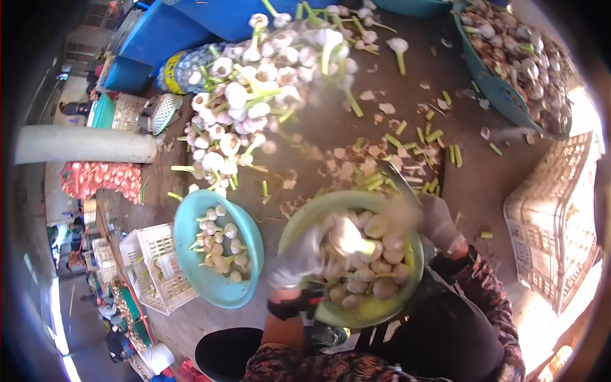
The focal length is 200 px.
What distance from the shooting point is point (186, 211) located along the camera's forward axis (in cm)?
61.4

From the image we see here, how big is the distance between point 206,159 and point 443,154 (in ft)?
2.31

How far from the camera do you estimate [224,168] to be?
0.61 meters

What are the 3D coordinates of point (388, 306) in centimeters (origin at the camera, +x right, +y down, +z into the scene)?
(19.7, 26.5, 42.3)

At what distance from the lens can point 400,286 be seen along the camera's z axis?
17.00 inches

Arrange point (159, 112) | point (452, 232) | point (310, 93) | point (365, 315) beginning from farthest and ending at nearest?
point (159, 112) > point (310, 93) > point (365, 315) > point (452, 232)

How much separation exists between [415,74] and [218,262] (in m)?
0.95

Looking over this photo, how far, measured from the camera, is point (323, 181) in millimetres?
563

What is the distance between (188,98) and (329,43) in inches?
28.16

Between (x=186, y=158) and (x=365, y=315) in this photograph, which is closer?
(x=365, y=315)

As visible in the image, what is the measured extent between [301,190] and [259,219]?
0.18 metres

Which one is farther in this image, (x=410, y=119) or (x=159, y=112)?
(x=159, y=112)

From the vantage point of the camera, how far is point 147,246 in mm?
529

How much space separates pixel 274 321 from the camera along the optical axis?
0.998 feet

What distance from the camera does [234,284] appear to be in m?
0.66

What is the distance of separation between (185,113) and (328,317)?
3.215 feet

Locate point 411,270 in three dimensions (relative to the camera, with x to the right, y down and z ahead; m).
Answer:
(0.243, 0.165, 0.412)

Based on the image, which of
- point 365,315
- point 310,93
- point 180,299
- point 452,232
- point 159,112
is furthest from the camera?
point 159,112

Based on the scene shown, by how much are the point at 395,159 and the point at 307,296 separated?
0.40m

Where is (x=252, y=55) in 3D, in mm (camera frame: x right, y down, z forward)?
(-169, -421, 429)

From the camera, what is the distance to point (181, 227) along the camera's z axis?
24.74 inches

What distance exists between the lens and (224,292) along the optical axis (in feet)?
2.03
